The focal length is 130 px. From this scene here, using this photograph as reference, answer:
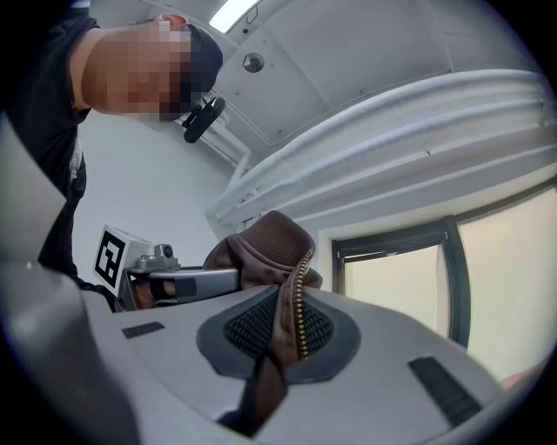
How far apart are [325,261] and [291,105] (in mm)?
1724

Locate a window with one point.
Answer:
(505,288)

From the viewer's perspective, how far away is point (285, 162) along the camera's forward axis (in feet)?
2.108

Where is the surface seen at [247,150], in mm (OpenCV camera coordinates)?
(-375, -812, 1360)

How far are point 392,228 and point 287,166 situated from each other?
0.802 m

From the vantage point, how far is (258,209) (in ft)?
3.400

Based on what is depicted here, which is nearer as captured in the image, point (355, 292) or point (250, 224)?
point (355, 292)

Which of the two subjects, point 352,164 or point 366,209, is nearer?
point 352,164

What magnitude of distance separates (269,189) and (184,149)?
1.266 meters

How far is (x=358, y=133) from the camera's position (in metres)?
0.463

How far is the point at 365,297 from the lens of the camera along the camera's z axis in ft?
2.569

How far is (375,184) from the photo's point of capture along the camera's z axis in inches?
28.42

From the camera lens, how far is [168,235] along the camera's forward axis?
100.0cm

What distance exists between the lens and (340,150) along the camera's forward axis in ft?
1.949

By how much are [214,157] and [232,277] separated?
1.884m

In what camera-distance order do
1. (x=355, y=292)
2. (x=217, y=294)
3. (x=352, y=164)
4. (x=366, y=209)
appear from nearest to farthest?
(x=217, y=294)
(x=352, y=164)
(x=366, y=209)
(x=355, y=292)

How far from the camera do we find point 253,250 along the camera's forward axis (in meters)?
0.134

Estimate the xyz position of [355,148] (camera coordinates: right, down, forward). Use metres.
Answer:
(0.369, -0.368, 0.551)
